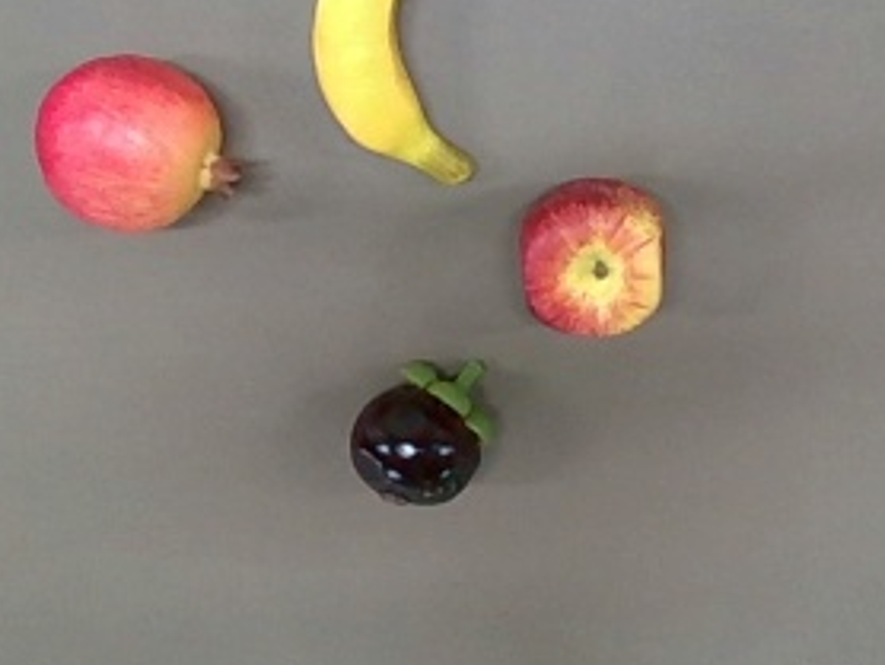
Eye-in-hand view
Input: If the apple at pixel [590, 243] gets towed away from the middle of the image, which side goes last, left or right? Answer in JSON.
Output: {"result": "left"}
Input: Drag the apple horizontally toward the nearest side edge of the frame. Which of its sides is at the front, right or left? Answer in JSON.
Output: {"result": "right"}
